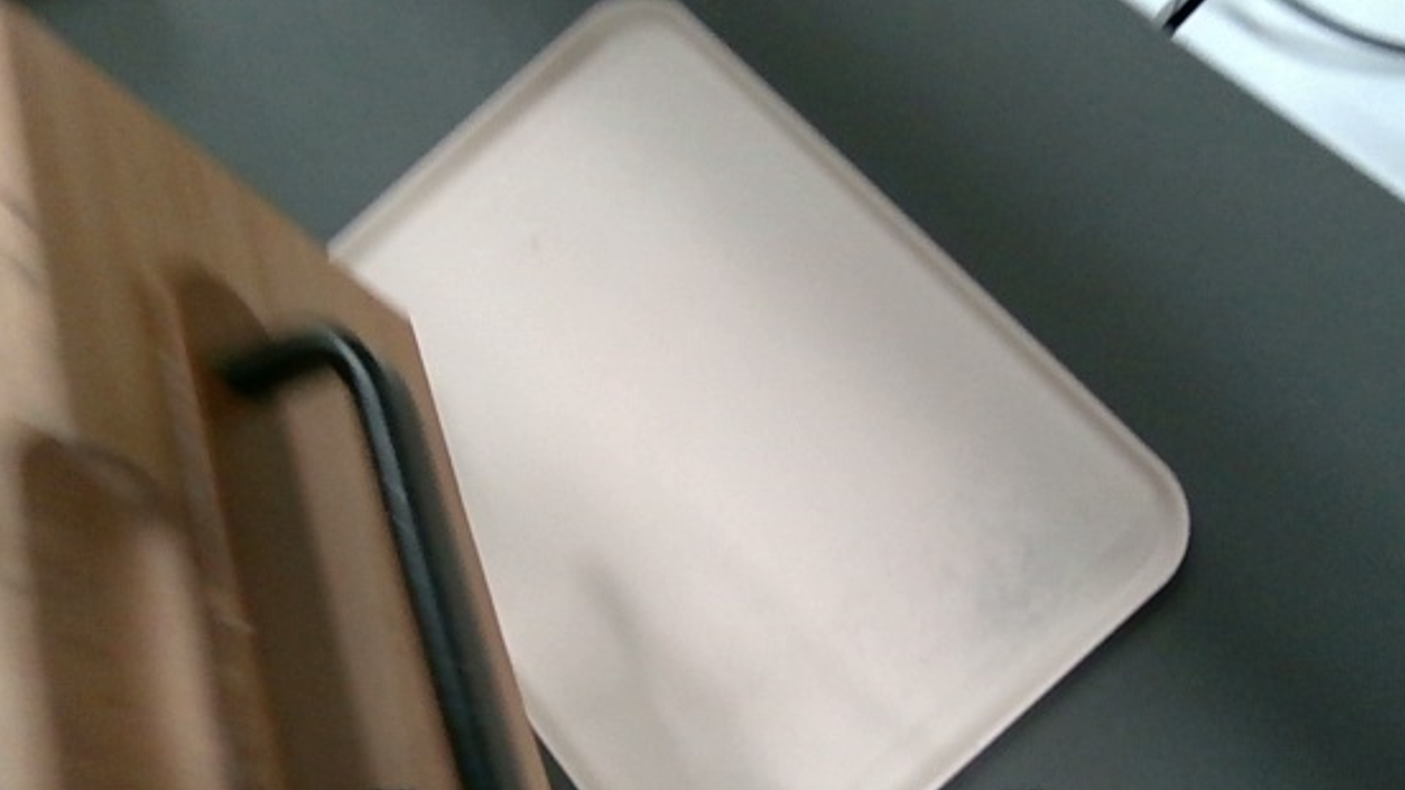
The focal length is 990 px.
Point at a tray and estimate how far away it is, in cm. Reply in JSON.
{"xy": [807, 521], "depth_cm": 43.4}
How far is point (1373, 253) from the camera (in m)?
0.418
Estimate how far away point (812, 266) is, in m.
0.460
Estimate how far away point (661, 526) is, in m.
0.445
